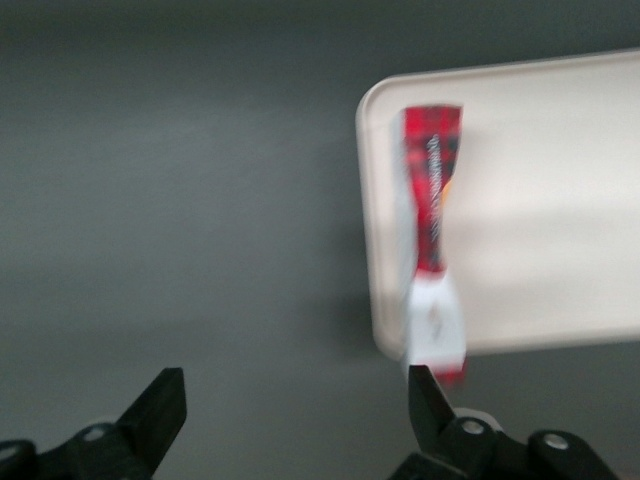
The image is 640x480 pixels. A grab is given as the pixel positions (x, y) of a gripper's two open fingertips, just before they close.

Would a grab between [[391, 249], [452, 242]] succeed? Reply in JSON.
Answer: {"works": true}

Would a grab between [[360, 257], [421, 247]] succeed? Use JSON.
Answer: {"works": false, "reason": "finger_hits_object"}

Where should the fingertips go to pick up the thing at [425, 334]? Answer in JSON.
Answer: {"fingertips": [[398, 241], [444, 240]]}

